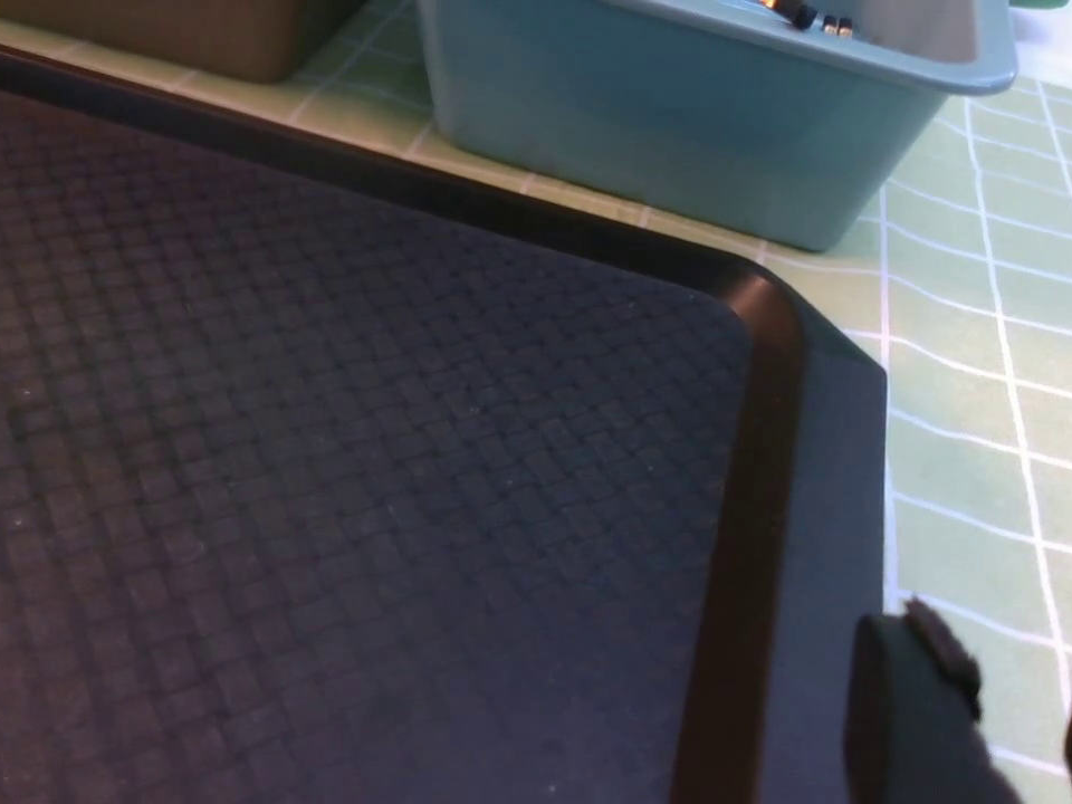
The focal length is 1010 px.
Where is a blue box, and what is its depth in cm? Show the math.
Location: (679, 124)
Edge pixels: (436, 126), (926, 126)
Span in the image = 926 - 436 = 490 px
Actual span ≈ 19.0 cm
Depth = focal length * actual span / span in the image = 1010 * 19.0 / 490 = 39.2 cm
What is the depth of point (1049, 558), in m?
0.313
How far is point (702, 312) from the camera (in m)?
0.367
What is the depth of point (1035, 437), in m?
0.354
